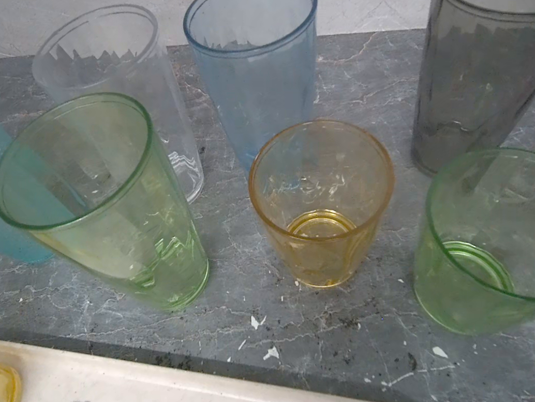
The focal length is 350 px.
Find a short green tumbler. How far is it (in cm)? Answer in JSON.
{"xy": [86, 150], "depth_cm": 20.7}
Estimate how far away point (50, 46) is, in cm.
23.4
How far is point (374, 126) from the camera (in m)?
0.334
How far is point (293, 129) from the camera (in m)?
0.222
